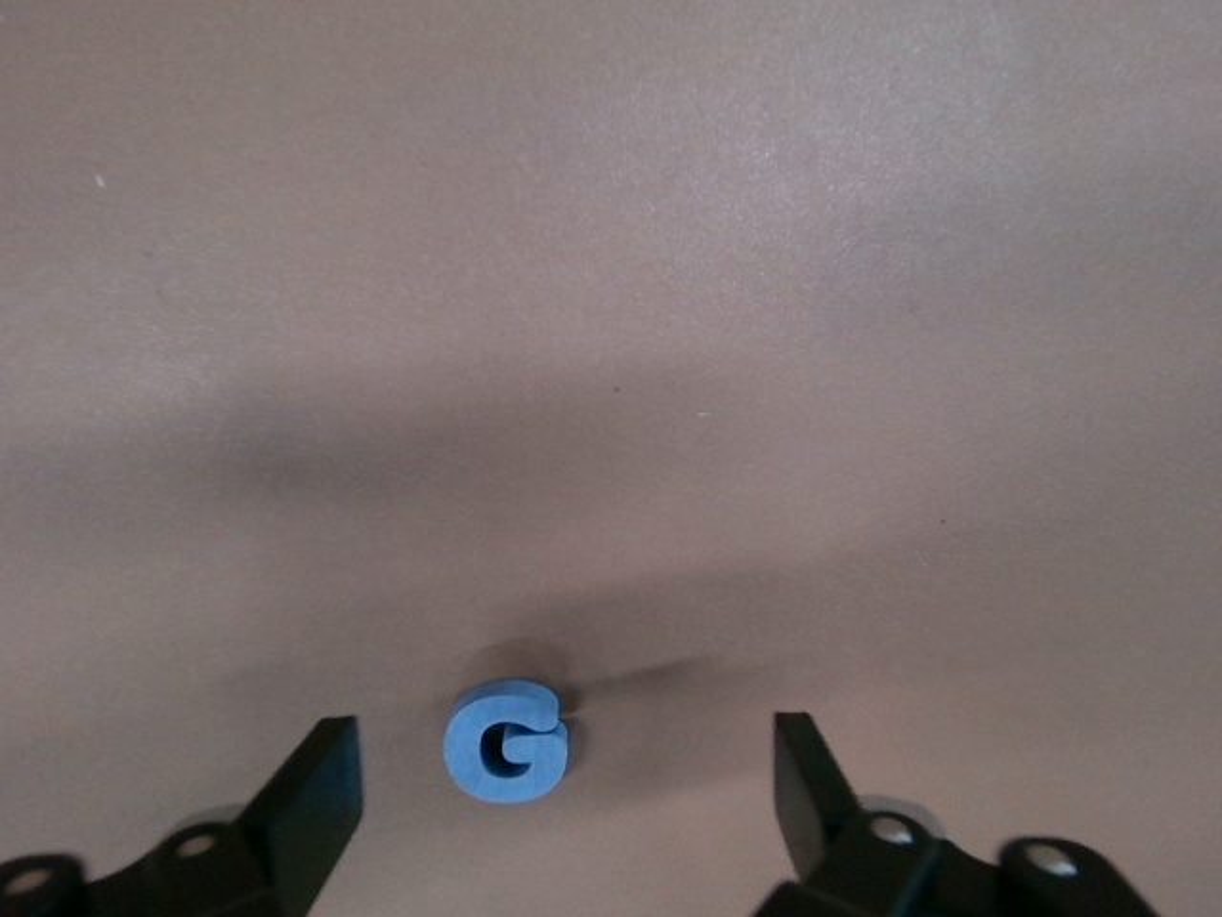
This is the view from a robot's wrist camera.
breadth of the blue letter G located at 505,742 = 3.1 cm
